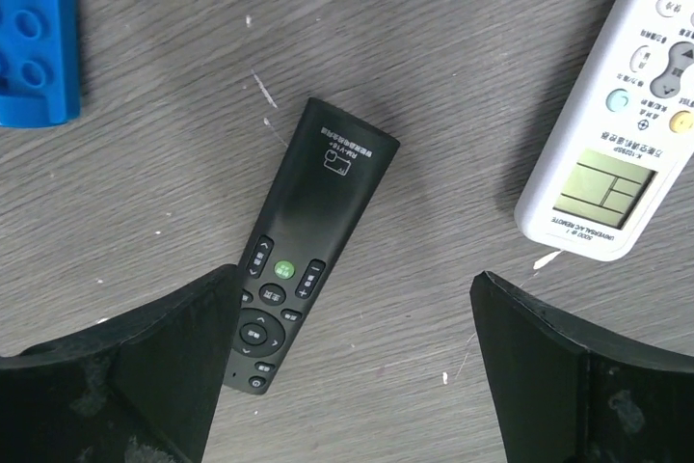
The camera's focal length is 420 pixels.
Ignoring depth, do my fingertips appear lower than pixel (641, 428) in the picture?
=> No.
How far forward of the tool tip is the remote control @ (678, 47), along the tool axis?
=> Approx. 54 millimeters.
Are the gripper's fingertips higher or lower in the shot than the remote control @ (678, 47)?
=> Lower.
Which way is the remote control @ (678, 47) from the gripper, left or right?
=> Right.
